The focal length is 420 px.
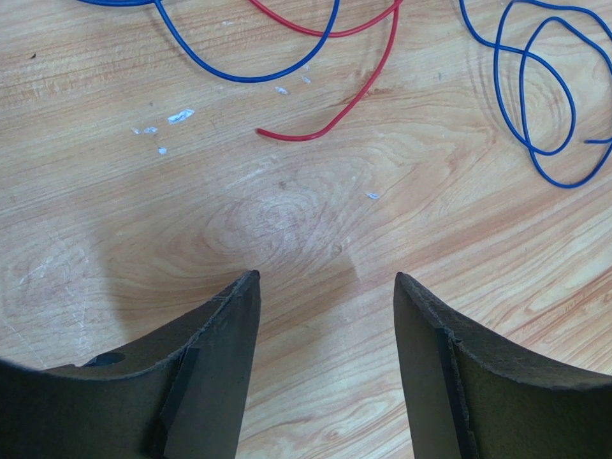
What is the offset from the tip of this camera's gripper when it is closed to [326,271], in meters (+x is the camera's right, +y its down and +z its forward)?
(0.001, -0.003, 0.017)

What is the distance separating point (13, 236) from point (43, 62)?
54 mm

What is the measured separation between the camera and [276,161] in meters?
0.157

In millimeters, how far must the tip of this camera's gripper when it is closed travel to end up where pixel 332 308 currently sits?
22

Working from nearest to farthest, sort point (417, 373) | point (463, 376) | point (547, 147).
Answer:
point (463, 376), point (417, 373), point (547, 147)

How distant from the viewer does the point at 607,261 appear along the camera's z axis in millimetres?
224

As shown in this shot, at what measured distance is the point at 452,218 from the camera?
18.6 cm

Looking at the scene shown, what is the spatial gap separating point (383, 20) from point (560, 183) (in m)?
0.124

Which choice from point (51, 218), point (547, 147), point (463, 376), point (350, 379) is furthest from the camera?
point (547, 147)

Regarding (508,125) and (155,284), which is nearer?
(155,284)

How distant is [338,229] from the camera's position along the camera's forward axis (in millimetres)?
167

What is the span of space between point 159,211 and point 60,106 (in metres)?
0.043

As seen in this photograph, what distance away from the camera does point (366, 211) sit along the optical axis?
0.171 m

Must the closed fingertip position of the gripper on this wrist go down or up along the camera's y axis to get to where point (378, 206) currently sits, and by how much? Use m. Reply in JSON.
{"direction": "up", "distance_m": 0.030}

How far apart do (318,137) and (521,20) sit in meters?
0.130

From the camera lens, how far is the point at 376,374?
175 millimetres

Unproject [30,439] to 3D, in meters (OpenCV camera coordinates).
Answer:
(-0.027, 0.020, 0.041)

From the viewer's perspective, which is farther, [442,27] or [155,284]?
[442,27]

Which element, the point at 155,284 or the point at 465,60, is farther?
the point at 465,60

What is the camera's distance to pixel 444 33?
0.592 feet

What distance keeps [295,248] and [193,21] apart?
3.46 inches

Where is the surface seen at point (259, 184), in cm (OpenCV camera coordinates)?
(-1.7, -1.7, 15.5)

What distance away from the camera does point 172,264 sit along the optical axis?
146mm

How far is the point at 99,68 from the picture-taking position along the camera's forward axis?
136 mm

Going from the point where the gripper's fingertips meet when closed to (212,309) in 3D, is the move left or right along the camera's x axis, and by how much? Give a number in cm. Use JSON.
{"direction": "left", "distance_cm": 3.1}

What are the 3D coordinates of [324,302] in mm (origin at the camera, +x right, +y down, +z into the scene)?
(8, 29, 166)

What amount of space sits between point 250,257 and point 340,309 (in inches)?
1.71
